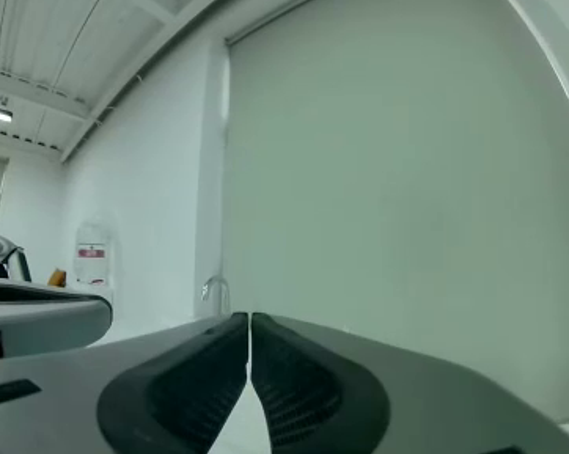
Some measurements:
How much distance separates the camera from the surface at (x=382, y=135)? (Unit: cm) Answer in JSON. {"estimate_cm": 85.4}
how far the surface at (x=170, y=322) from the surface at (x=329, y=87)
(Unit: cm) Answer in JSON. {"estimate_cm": 139.4}
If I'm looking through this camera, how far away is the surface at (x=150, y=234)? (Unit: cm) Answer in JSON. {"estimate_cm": 128.5}
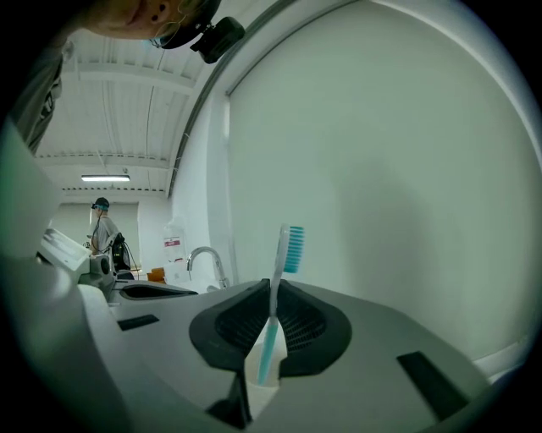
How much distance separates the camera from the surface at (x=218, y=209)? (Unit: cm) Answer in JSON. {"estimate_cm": 81.5}
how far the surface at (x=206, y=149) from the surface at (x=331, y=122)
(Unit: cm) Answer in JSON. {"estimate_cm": 85.3}
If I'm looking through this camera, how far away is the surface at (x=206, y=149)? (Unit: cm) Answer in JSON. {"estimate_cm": 83.0}
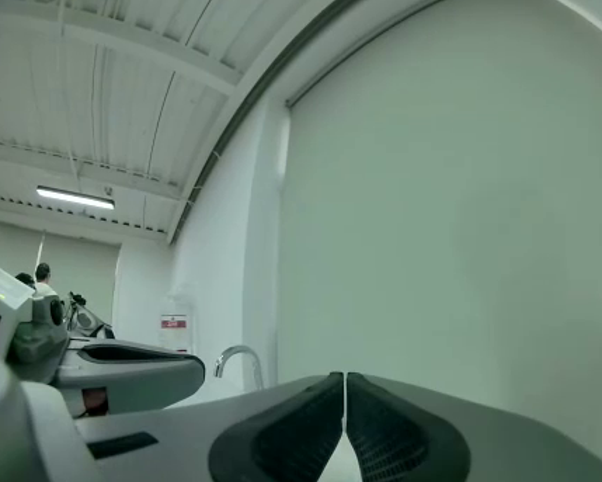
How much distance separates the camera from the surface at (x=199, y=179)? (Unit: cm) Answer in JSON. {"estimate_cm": 256.8}
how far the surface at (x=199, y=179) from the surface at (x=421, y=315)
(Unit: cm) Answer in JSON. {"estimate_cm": 279.1}
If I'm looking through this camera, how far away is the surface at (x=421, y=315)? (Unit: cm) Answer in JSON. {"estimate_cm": 44.1}
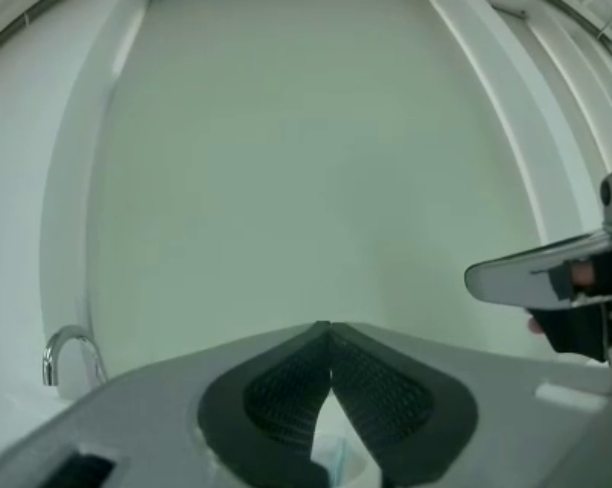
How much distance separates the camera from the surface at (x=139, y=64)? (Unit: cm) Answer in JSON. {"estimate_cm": 65.4}
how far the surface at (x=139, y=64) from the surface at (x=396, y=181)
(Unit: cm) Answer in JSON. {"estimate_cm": 108.3}
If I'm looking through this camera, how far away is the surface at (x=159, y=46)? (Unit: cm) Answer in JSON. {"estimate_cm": 66.6}
